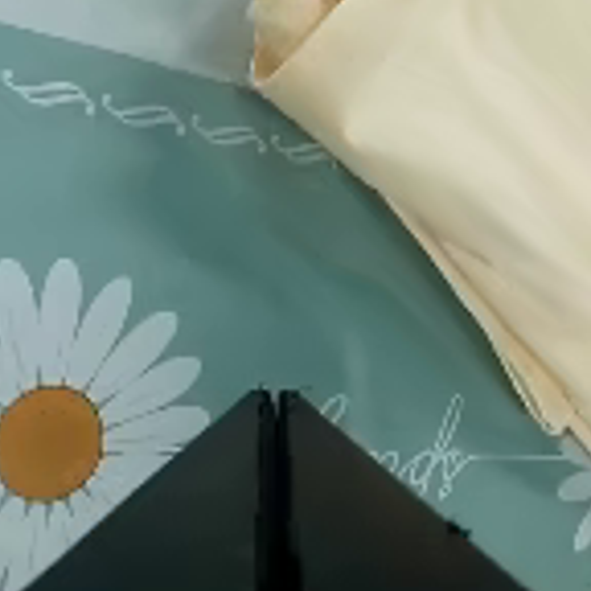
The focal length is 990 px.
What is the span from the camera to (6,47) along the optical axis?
308 millimetres

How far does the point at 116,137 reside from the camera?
33.0 cm

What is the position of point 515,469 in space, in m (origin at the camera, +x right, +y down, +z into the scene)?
(0.098, 0.078, 0.444)

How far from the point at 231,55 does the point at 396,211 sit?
0.084 metres

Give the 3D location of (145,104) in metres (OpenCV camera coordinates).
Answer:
(-0.051, -0.065, 0.337)

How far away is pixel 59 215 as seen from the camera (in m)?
0.319

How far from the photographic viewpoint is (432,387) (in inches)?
16.34

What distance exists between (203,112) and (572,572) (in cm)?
28.1

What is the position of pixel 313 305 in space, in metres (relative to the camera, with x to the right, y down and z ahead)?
(0.007, 0.004, 0.379)

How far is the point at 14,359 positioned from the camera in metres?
0.310

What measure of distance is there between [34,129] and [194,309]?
0.083 m

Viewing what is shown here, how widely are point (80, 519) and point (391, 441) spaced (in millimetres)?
135

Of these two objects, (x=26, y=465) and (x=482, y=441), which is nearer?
(x=26, y=465)

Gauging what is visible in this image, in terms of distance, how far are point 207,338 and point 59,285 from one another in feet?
0.192

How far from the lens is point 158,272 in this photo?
1.115 ft

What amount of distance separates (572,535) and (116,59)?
11.98 inches

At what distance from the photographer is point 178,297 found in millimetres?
344

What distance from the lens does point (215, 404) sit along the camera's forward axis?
35.2cm

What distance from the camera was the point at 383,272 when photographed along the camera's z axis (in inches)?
15.72
